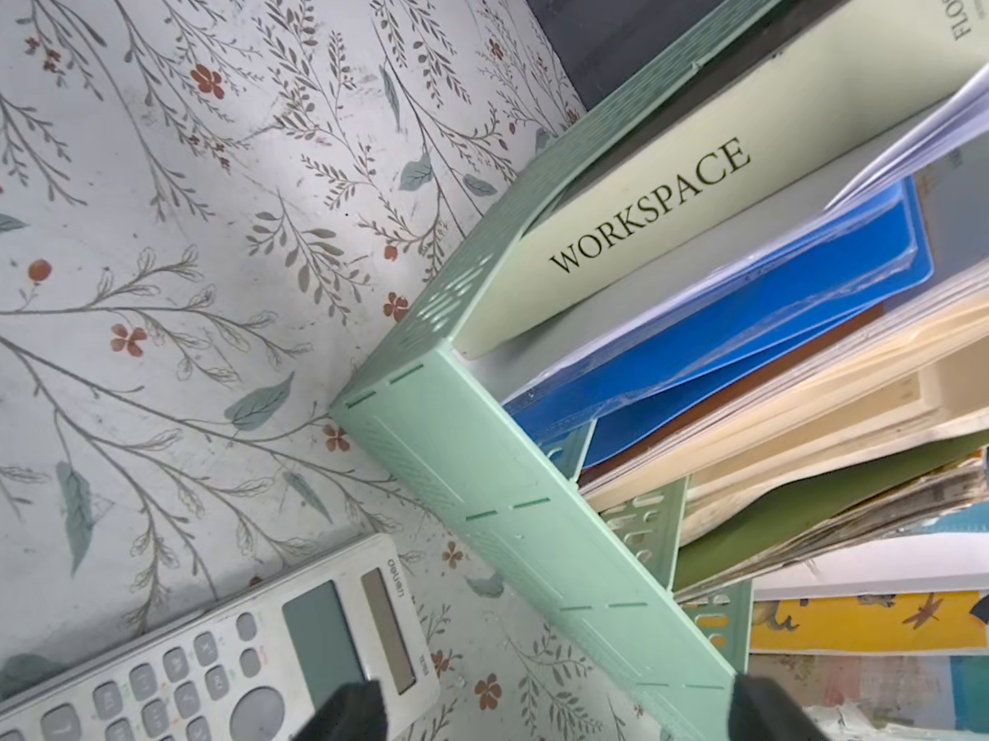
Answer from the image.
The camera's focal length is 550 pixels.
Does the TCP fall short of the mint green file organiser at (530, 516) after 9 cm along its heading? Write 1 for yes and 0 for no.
1

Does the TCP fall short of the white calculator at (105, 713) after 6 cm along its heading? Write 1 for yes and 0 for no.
0

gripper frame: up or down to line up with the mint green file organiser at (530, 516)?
Down

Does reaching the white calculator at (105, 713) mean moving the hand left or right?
Left

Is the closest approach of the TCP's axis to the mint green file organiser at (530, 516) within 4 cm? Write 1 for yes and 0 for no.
0

